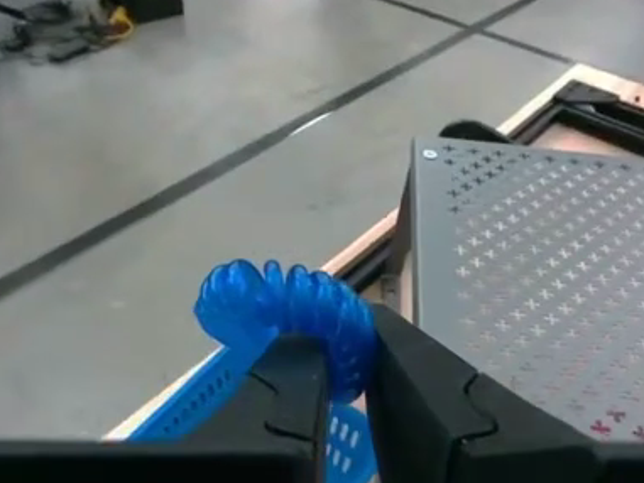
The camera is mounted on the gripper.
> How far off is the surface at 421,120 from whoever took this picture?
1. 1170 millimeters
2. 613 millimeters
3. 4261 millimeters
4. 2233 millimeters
4. 2233 millimeters
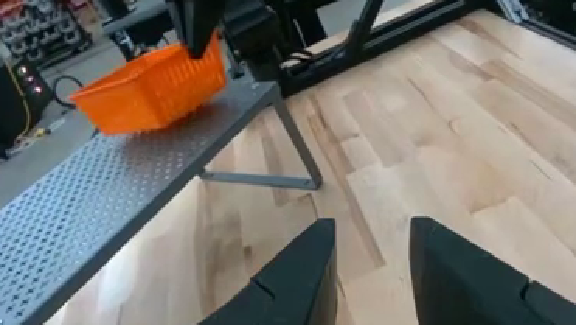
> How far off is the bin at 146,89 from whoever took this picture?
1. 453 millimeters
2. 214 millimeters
1. 453 millimeters
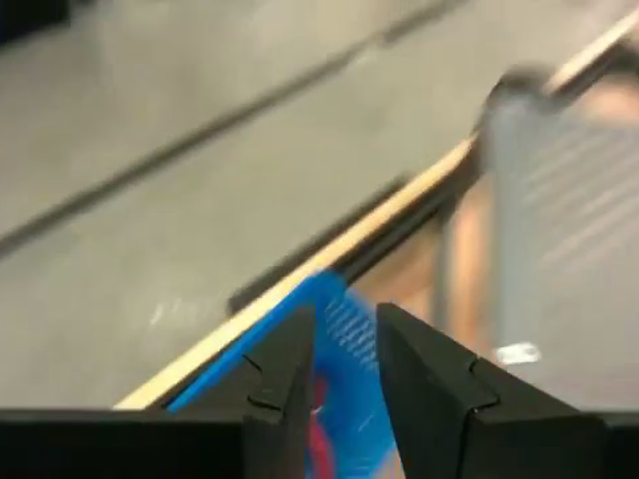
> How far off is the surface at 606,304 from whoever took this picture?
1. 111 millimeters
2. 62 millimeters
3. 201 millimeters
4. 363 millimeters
3. 201 millimeters
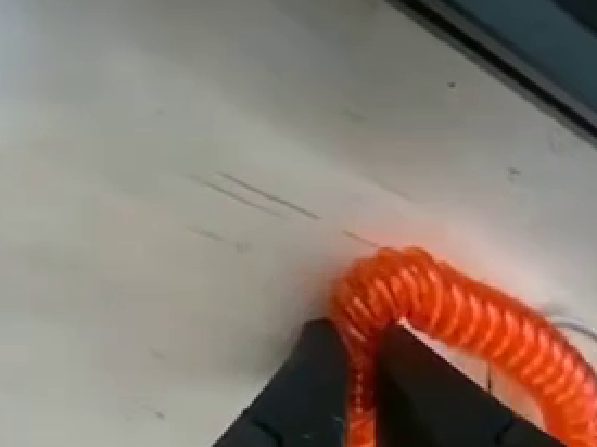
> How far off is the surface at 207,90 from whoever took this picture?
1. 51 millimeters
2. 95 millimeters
2. 95 millimeters
